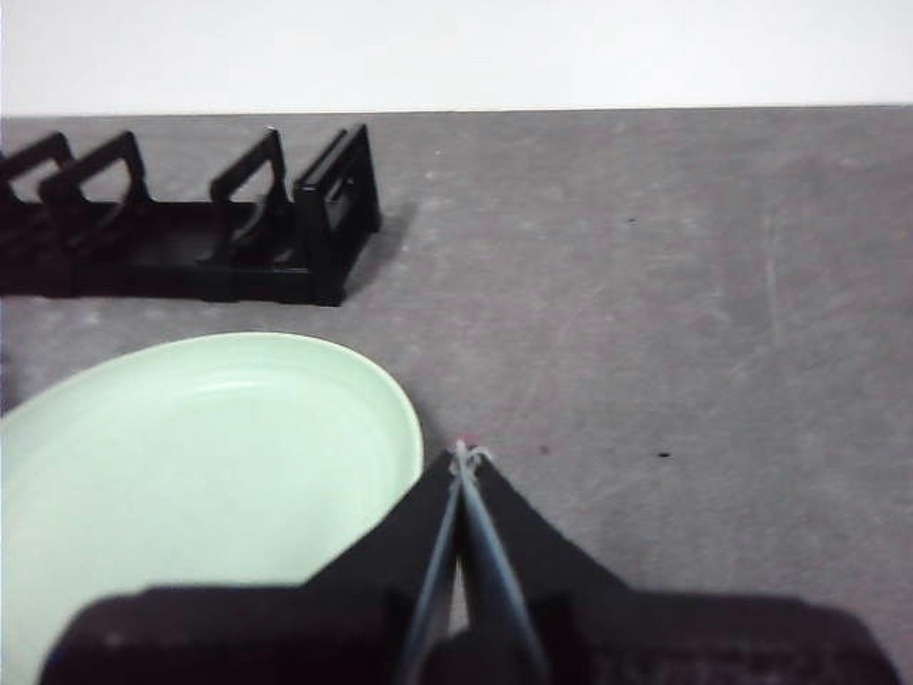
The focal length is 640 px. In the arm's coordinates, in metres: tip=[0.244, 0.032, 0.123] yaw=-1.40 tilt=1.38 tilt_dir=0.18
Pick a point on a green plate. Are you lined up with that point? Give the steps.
Green plate: pixel (200, 471)
Going straight down, the gripper lands: below the image
Gap right in the image ≈ -0.127 m
Gap up in the image ≈ 0.117 m
Image right, in the arm's axes = (cos(yaw), sin(yaw)) = (cos(-1.40), sin(-1.40)) = (0.170, -0.985)
Image up, in the arm's axes = (-sin(yaw), cos(yaw)) = (0.985, 0.170)
Move = gap right * image right + gap up * image up = -0.127 * (0.170, -0.985) + 0.117 * (0.985, 0.170) = (0.094, 0.145) m
Target = tip + move = (0.244, 0.032) + (0.094, 0.145) = (0.338, 0.177) m
Distance to move = sqrt(0.094^2 + 0.145^2) = 0.173 m
Lined up (within 0.02 m)? 0.173 >= 0.02, so no
